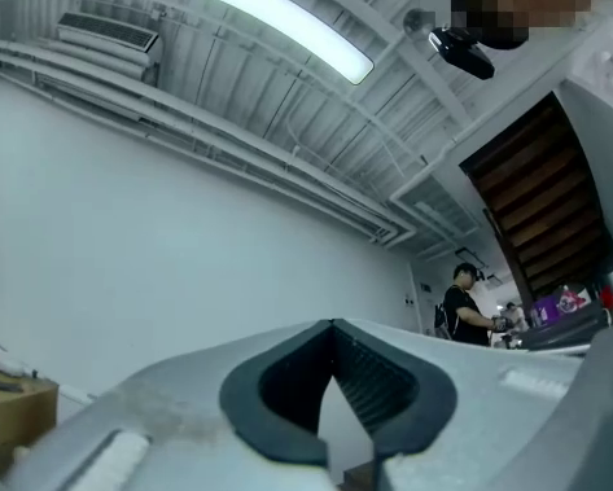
**What's the depth to point 408,321?
A) 0.3 m
B) 1.1 m
C) 2.1 m
D) 0.6 m**
C

**How far away does point 174,61 sit from the point where this was shot?
A) 1.6 m
B) 0.5 m
C) 1.1 m
D) 0.7 m**
C

**Estimate how far point 306,123 lies from point 202,288 in the physical scene.
A) 7.3 m
B) 0.7 m
C) 3.4 m
D) 1.5 m**
D

**depth of point 306,123
A) 2.3 m
B) 1.5 m**
B

**Next: point 277,231 or point 202,288, which is closer to the camera?
A) point 277,231
B) point 202,288**
B

